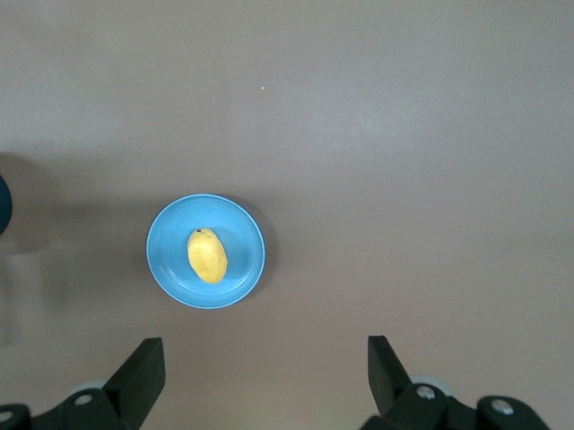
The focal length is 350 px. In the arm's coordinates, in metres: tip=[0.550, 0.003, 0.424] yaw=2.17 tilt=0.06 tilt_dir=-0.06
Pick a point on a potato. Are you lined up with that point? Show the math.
Potato: at (207, 256)
Where the gripper would land: (289, 210)
Offset right in the image: about -0.124 m
Offset up in the image: about -0.059 m
Image right, in the arm's axes = (cos(yaw), sin(yaw)) = (cos(2.17), sin(2.17)) = (-0.564, 0.826)
Image up, in the arm's axes = (-sin(yaw), cos(yaw)) = (-0.826, -0.564)
Move = offset right * image right + offset up * image up = -0.124 * (-0.564, 0.826) + (-0.059) * (-0.826, -0.564) = (0.119, -0.069) m
Goal = tip + move = (0.550, 0.003) + (0.119, -0.069) = (0.669, -0.066) m
Distance to move = sqrt(0.119^2 + (-0.069)^2) = 0.138 m
Lined up (within 0.02 m)? 0.138 >= 0.02, so no
